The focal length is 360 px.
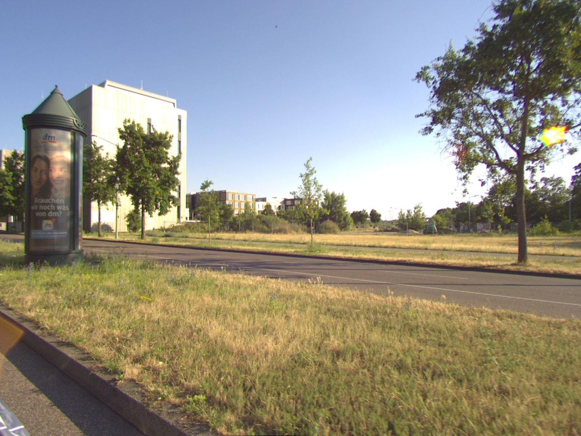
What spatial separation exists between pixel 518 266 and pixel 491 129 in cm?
664

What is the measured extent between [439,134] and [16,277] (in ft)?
58.0

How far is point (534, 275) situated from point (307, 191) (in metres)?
11.7

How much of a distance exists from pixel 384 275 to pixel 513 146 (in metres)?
7.80

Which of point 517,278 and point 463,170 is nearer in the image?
point 517,278

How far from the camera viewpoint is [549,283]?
1079 cm

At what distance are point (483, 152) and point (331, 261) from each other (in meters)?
9.47

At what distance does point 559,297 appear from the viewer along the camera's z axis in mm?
8043

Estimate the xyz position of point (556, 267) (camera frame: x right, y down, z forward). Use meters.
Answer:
(9.39, 1.72, 13.26)

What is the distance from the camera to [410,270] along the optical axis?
1347 centimetres

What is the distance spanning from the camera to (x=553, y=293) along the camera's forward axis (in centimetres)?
866

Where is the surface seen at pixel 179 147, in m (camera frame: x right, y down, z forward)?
(-21.97, -13.48, 70.25)

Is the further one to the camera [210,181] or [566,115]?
[210,181]

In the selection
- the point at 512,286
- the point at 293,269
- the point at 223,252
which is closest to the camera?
the point at 512,286

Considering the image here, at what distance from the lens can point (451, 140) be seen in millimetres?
17859

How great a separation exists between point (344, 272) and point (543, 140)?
1058cm

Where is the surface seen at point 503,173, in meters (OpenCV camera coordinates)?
(9.47, -1.91, 16.61)

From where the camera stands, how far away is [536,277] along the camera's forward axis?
40.4ft

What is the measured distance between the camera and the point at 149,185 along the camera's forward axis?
1191 inches

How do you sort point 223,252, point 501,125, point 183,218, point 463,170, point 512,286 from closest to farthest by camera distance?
point 512,286, point 501,125, point 463,170, point 223,252, point 183,218

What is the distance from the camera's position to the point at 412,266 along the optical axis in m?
15.5

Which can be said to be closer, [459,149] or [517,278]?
[517,278]

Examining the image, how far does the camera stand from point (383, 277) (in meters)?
11.1
